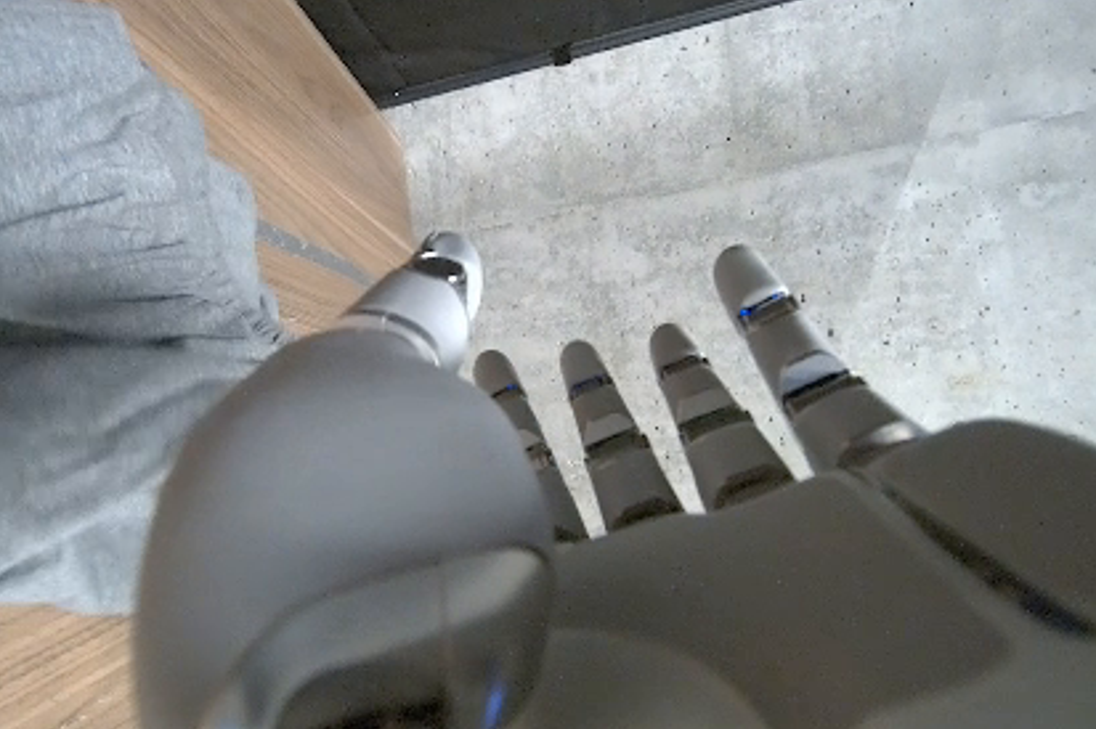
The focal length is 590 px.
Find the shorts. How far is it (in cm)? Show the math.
Location: (59, 327)
Opposite edges: (61, 607), (91, 6)
Apparent size = √((91 − 61)² + (607 − 6)²) = 602 px
Real size ≈ 27.8 cm
Distance = focal length × real size / apparent size = 590 × 27.8 / 602 = 27.2 cm
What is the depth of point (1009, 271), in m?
0.82
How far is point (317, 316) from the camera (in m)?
0.56
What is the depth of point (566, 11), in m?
0.71
